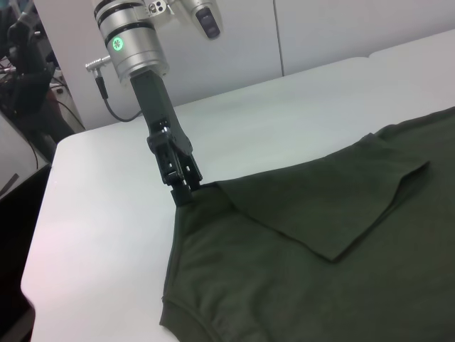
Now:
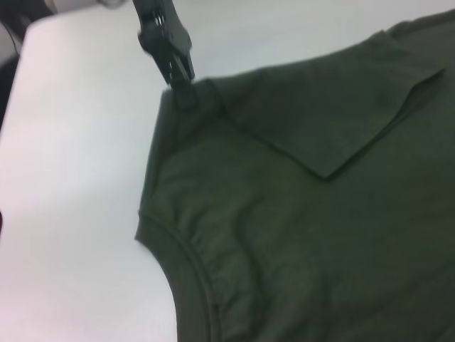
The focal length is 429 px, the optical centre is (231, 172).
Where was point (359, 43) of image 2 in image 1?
[351, 145]
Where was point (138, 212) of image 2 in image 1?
[162, 299]
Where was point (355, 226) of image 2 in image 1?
[363, 303]
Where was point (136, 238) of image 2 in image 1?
[160, 323]
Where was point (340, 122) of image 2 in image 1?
[341, 211]
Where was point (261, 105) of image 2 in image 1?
[270, 199]
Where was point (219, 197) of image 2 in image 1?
[236, 282]
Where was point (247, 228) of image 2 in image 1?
[263, 309]
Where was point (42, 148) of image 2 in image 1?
[71, 246]
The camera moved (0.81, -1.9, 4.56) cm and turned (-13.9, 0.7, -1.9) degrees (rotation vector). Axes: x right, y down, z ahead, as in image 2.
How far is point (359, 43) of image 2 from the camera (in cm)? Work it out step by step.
In image 1: (351, 145)
Lens distortion: small
With the camera's turn undone = (351, 145) rotated by (13.9, -0.7, 1.9) degrees = (353, 41)
Parallax in x = 353 - 359 = -6 px, too small to triangulate
Estimated depth ≈ 48.0 cm
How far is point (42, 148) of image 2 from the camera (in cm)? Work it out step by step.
In image 1: (71, 246)
Lens distortion: small
With the camera's turn undone = (71, 246) rotated by (13.9, -0.7, 1.9) degrees = (66, 136)
Parallax in x = 66 - 42 = 24 px
Pixels from centre = 66 - 231 = -165 px
Depth = (focal length · move right - pixels from centre · move ahead) / parallax = (429 · 0.81 - (-165) · 4.56) / 24 = (347.49 - (-752.4)) / 24 = 1099.89 / 24 = 45.8 cm
